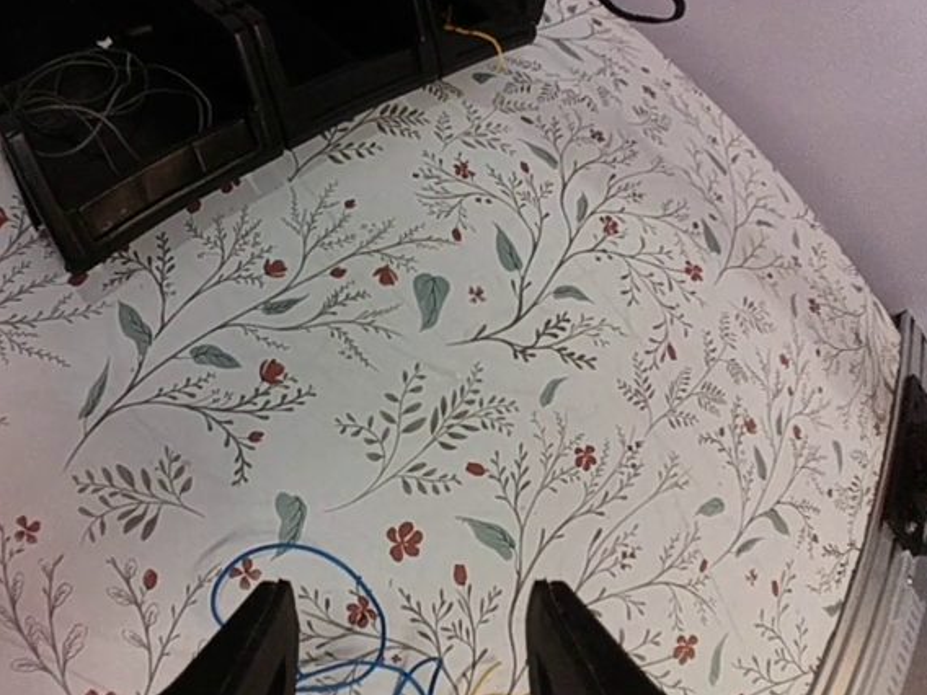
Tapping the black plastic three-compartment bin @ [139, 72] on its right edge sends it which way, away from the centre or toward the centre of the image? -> Away from the centre.
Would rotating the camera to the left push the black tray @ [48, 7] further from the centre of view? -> No.
